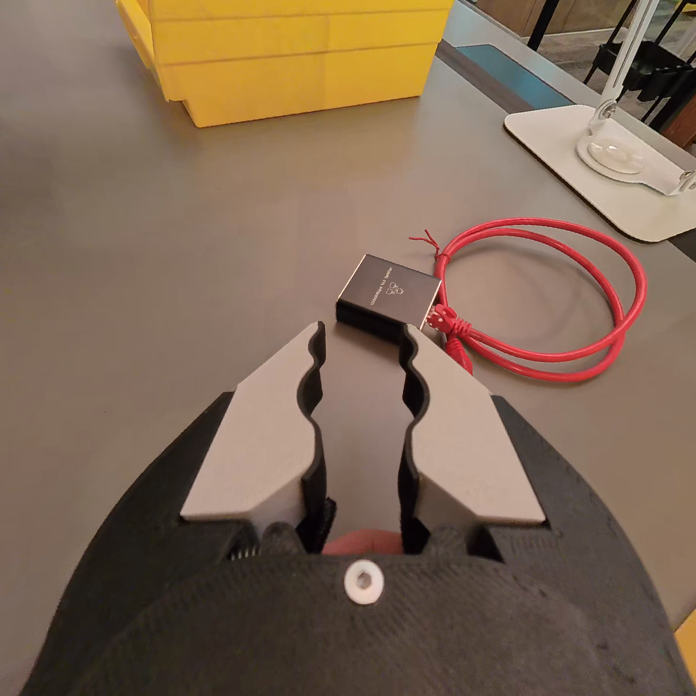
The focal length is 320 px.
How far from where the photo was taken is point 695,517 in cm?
17.5

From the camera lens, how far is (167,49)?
0.259 meters

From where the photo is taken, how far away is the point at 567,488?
6.5 cm

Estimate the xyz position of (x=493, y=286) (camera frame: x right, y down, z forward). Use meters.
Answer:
(0.117, -0.049, 0.255)

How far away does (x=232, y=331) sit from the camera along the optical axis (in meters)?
0.215

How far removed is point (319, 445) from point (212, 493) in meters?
0.024

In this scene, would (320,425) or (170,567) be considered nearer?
(170,567)

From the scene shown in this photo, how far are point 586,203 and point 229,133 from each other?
360mm

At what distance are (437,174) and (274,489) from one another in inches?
13.52

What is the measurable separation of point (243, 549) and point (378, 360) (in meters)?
0.159

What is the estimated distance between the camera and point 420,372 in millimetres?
101

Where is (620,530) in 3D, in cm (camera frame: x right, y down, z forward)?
(5.1, 3.4, 5.7)

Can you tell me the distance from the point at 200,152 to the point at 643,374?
1.334 ft

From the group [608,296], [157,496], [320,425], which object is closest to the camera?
[157,496]

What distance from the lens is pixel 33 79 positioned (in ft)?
1.112

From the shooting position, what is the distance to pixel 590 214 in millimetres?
314

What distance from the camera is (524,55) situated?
500mm

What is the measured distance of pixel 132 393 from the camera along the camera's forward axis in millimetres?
189

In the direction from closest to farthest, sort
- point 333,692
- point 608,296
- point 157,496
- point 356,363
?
point 333,692, point 157,496, point 356,363, point 608,296

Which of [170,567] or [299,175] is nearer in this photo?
[170,567]

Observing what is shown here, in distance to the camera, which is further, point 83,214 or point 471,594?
point 83,214

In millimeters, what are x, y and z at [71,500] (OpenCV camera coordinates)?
(-132, 74, 160)

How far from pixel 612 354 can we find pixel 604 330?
1.11 inches
